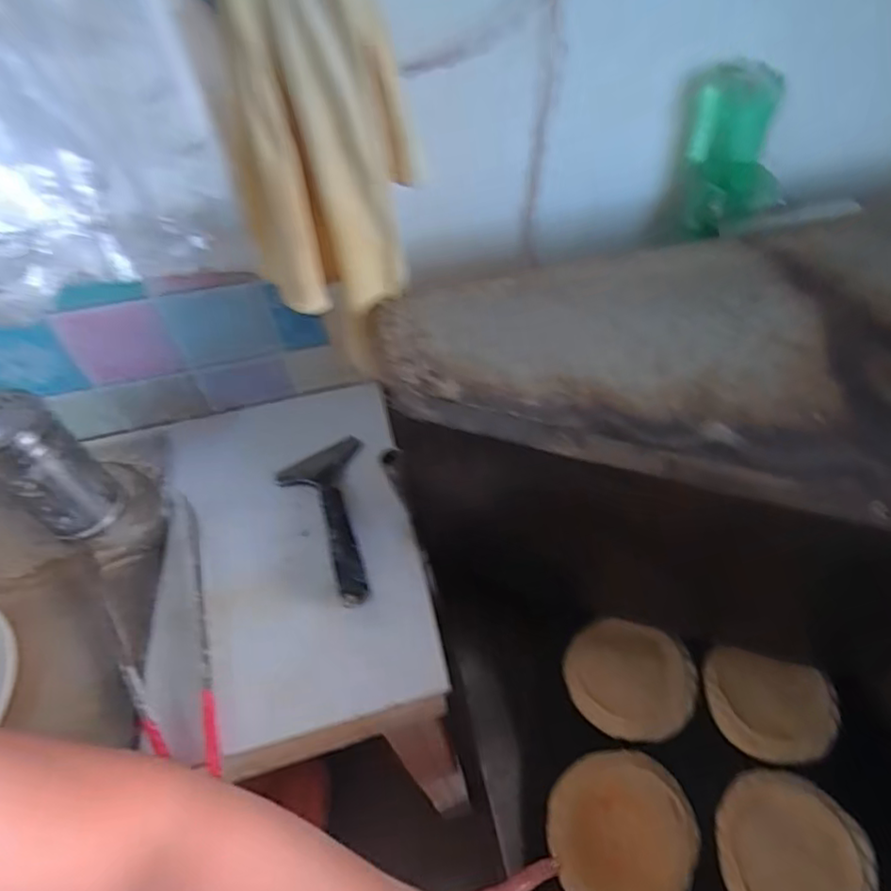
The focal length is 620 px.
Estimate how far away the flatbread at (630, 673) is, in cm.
62.4
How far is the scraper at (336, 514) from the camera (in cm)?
64.2
